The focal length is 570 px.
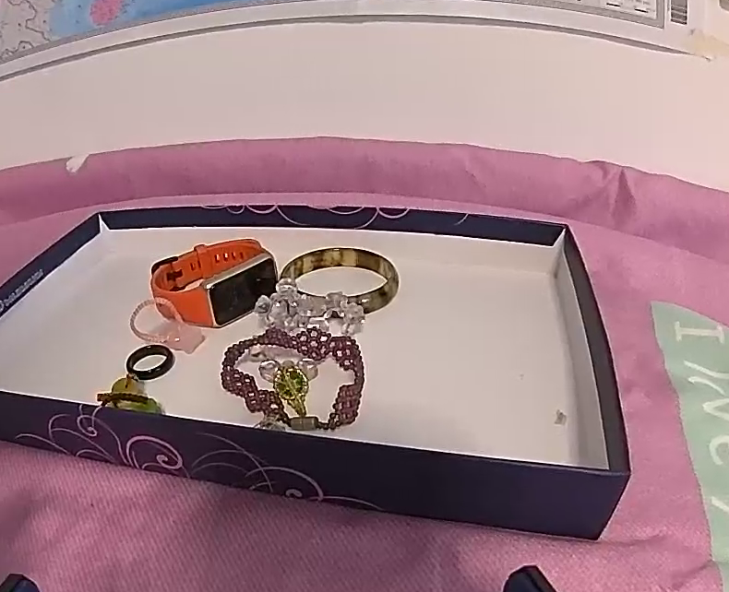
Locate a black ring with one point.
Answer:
[149,362]

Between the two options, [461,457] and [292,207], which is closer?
[461,457]

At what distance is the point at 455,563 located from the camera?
0.505 ft

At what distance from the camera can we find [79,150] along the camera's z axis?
0.46m

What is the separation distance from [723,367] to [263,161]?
12.99 inches

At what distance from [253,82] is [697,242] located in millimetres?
339

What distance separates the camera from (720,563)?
147 millimetres

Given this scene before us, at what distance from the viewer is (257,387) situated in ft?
0.74

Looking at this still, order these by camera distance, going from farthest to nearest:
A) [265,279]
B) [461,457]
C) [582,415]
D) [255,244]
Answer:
[255,244], [265,279], [582,415], [461,457]

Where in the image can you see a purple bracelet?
[294, 374]

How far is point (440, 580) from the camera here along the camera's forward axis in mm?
149

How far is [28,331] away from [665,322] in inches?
13.30

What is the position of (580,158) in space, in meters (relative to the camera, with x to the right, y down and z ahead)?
(0.156, -0.104, 0.380)

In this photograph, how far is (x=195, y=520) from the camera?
0.553ft

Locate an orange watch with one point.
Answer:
(207, 282)

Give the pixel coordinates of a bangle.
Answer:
[345,278]

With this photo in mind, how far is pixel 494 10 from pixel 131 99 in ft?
0.95

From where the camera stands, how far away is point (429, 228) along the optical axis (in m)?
0.32

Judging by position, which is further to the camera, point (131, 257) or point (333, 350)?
point (131, 257)

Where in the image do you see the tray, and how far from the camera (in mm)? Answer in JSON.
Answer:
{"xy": [603, 374], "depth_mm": 196}

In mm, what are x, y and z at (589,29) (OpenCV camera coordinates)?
(157, -188, 336)

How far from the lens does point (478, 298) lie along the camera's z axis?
28.6 cm
